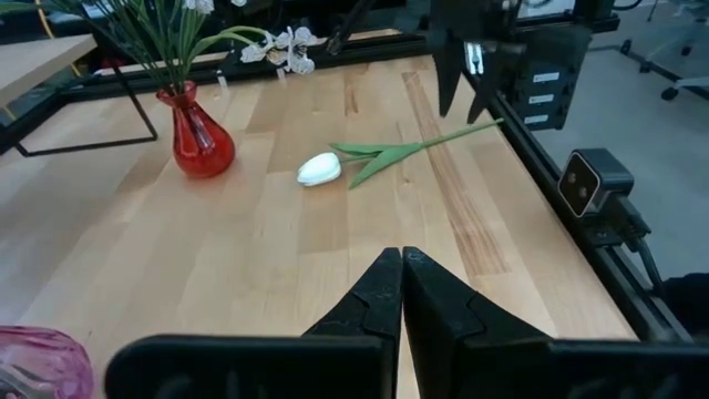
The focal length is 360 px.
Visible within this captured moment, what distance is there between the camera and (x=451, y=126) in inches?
18.02

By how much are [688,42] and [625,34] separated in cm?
41.2

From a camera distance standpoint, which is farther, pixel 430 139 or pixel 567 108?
pixel 567 108

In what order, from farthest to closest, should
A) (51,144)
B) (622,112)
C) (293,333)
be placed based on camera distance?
(622,112) > (51,144) > (293,333)

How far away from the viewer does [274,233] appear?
348mm

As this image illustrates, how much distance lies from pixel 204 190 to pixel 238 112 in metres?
0.193

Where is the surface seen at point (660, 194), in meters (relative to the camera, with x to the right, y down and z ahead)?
(1.271, -0.036, 1.487)

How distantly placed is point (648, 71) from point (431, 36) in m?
2.754

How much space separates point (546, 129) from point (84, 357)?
804mm

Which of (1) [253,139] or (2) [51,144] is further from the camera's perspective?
(2) [51,144]

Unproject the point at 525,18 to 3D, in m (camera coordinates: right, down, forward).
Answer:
(0.314, -0.346, 0.665)

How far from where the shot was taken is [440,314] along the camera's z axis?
65 mm

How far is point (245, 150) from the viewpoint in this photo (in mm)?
474

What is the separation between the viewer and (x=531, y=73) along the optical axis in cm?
66.0

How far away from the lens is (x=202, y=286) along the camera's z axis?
30.9 centimetres

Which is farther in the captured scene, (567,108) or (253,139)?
(567,108)

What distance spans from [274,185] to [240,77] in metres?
0.350

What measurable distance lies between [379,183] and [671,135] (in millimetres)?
2109

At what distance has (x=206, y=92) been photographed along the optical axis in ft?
2.098

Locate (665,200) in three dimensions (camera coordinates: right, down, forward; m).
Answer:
(1.269, -0.013, 1.464)

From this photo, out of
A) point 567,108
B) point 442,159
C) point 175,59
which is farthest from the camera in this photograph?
point 567,108

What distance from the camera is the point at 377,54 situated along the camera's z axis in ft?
2.133

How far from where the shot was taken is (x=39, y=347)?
0.216m
